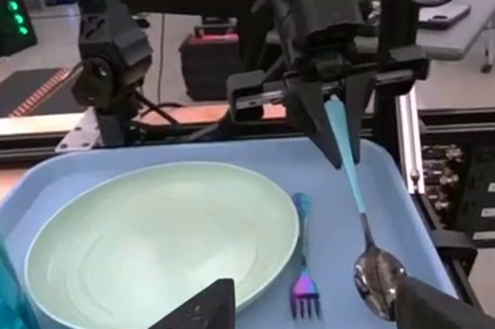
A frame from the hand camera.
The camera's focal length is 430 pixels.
Q1. Advance the TCP 30 cm along its approach direction: would it remain short of the spoon at (379, 269)? Answer yes or no.
A1. no

Q2. Say how far the tool tip is from the thin light blue handle at (335, 108). Answer in centimeters.
A2. 30.7

Q3. Is the spoon at (379, 269) left or right of the gripper, and by how much? Answer in centimeters. Positive means right.
A3. 7.2

Q4. What left-right shift would put the TCP in line with the plate at (186, 224)? Answer in centimeters. Positive means right.
A4. -10.1

Q5. Along the line the hand is pointing, how far ahead of the fingertips does the plate at (186, 224) lie? Answer in centimeters.
A5. 33.0

Q6. my fingertips and the fork at (304, 303): how far apart? Answer in centimeters.
A6. 25.7

